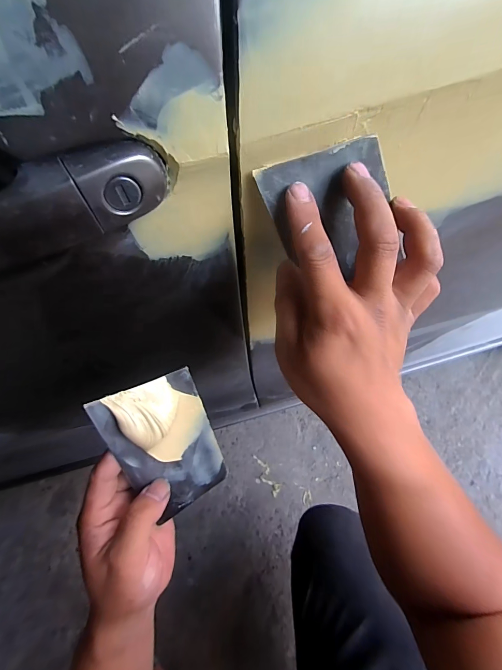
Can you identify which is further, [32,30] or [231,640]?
[231,640]

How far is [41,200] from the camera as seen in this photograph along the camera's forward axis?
16.4cm

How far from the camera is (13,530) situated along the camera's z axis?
79.9 centimetres

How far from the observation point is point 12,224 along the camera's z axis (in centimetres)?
17.0

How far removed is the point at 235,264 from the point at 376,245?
0.11 meters

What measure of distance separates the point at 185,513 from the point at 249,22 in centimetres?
89.7

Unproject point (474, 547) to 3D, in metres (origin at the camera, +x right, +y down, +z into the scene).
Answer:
(0.157, 0.149, 0.236)

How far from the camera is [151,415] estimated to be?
0.24m

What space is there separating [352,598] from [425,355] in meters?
0.41

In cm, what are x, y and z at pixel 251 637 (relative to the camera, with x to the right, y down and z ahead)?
(0.1, 60.9, 67.8)

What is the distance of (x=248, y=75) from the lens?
16.3 centimetres

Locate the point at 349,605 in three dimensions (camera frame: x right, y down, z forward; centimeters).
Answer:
(13.5, 37.1, 46.3)

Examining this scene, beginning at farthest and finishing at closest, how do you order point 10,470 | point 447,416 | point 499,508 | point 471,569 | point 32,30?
point 447,416 → point 499,508 → point 10,470 → point 471,569 → point 32,30

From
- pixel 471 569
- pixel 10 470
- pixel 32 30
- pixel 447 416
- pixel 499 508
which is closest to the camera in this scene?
pixel 32 30

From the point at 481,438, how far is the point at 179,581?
0.83 m

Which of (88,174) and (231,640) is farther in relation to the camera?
(231,640)

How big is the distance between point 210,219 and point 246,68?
8.3 cm

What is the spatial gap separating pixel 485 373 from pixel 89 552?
1.11 metres

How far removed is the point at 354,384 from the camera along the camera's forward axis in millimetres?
200

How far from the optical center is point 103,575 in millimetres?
228

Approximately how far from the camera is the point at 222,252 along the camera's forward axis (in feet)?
0.81

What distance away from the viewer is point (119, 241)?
0.714 feet

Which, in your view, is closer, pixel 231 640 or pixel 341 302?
pixel 341 302
